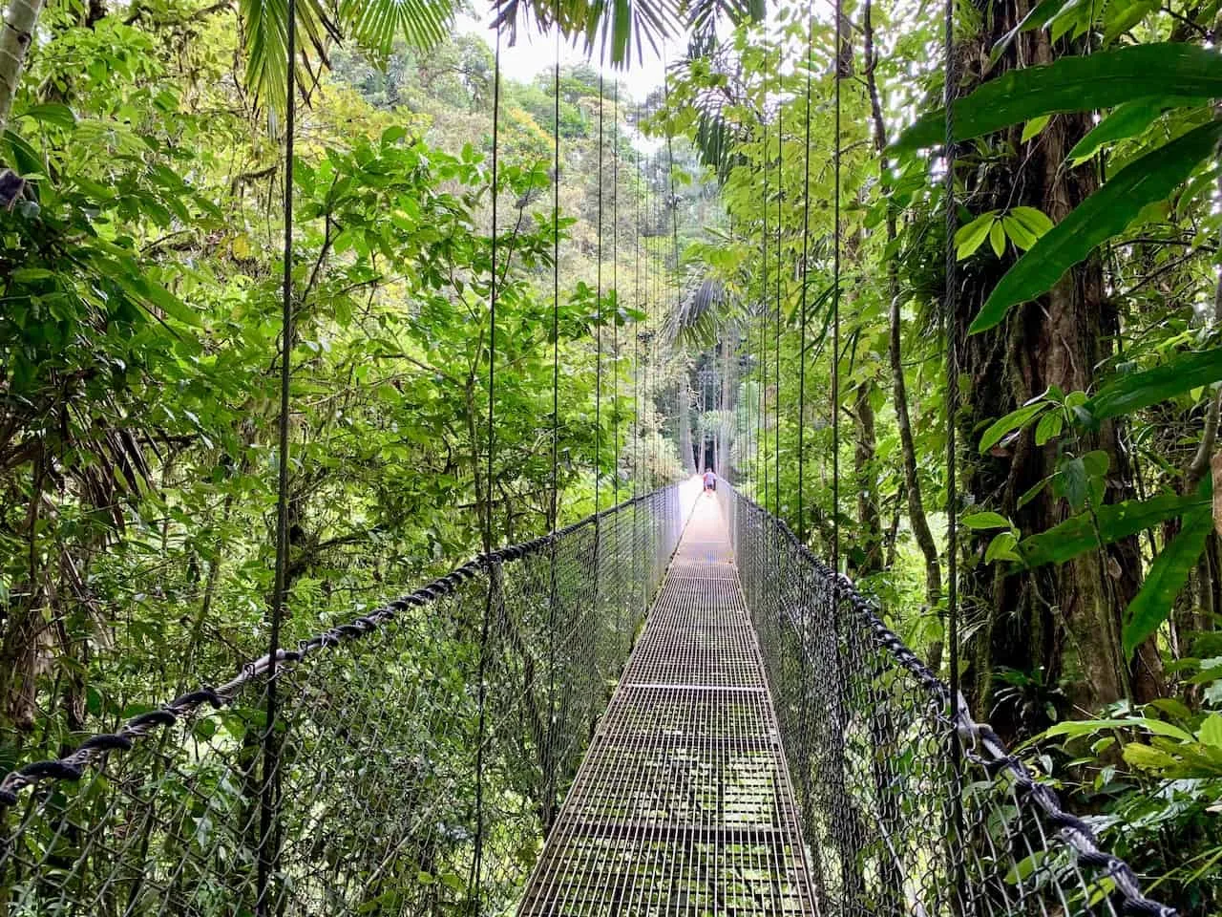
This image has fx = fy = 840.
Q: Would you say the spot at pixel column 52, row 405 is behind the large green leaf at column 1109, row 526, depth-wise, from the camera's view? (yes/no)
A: yes
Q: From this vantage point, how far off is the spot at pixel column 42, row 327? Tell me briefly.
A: Somewhere near 7.8 ft.
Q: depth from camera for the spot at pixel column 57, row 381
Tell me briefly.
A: The spot at pixel column 57, row 381 sits about 8.9 ft away.
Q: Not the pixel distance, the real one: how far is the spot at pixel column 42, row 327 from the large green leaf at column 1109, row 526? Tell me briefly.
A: Close to 9.3 ft.
